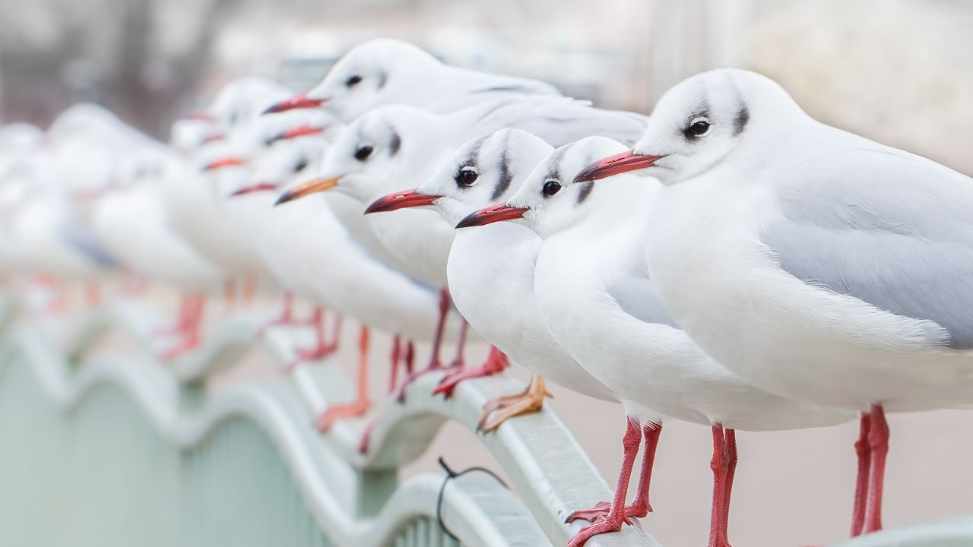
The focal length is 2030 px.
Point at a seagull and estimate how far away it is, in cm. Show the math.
Position in the image: (420, 152)
Endpoints: (283, 198), (636, 114)
Size in the image = √((636 − 283)² + (198 − 114)²) = 363 px
Actual size ≈ 25.0 cm
Depth = focal length × actual size ÷ size in the image = 2030 × 25.0 ÷ 363 = 139.8 cm
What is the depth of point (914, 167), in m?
1.042
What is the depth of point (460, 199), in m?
1.242
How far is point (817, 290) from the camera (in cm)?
103.9
